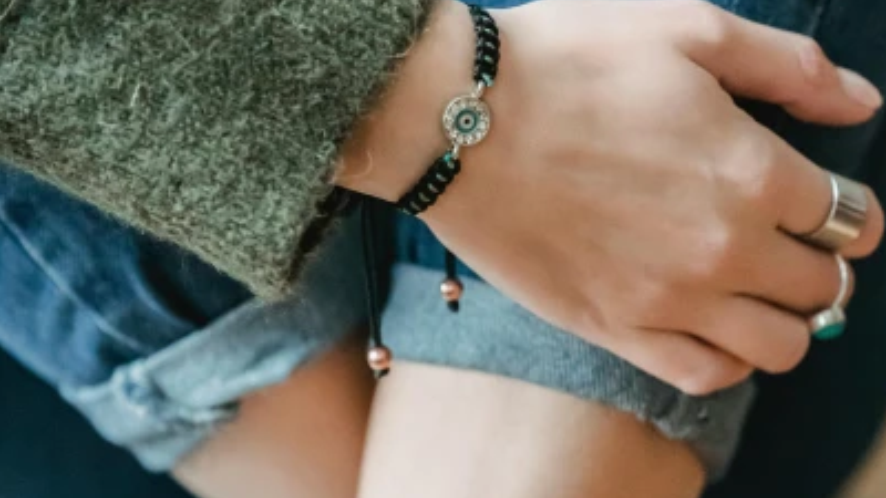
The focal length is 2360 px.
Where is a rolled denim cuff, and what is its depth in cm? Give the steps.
Location: (552, 361)
Endpoints: (388, 299), (738, 432)
Apparent size = √((738 - 388)² + (432 - 299)²) = 374 px
Physical size ≈ 10.9 cm
Depth = focal length × physical size / apparent size = 2360 × 10.9 / 374 = 68.8 cm
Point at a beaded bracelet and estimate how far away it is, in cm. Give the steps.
Location: (437, 178)
Endpoints: (371, 368), (495, 23)
Apparent size = √((495 - 371)² + (368 - 23)²) = 367 px
Physical size ≈ 10.2 cm
Depth = focal length × physical size / apparent size = 2360 × 10.2 / 367 = 65.6 cm
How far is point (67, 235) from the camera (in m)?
0.68
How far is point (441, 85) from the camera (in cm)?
64.8
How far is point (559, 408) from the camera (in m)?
0.68
